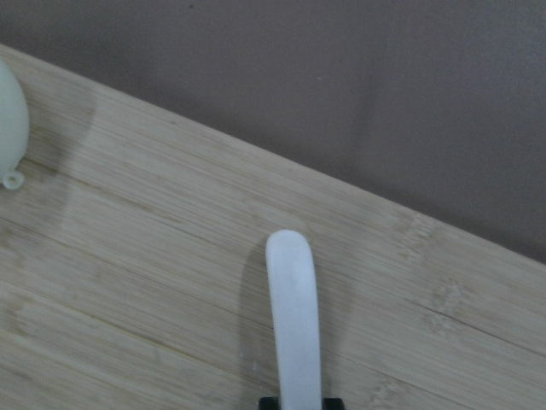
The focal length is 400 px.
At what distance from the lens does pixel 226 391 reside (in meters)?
0.159

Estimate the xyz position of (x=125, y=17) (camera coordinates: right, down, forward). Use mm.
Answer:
(-62, -79, 166)

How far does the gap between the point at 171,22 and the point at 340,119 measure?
82 millimetres

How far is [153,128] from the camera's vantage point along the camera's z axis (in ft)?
0.509

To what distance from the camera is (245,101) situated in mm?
167

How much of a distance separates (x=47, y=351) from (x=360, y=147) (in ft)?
0.497

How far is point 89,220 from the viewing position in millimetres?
156

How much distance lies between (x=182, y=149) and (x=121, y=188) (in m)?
0.028

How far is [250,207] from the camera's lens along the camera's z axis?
157mm

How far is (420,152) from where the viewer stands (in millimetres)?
168

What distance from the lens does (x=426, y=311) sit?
159 mm

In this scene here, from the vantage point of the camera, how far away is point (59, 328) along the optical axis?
6.18 inches

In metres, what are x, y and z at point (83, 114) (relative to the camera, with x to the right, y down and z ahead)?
(-0.074, -0.036, 0.155)

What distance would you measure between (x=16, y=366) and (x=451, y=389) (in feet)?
0.572

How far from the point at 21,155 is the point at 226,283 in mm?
90

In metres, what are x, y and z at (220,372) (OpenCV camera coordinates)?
(-0.021, 0.066, 0.158)

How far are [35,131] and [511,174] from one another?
0.195 meters

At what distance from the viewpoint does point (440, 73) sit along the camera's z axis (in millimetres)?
167
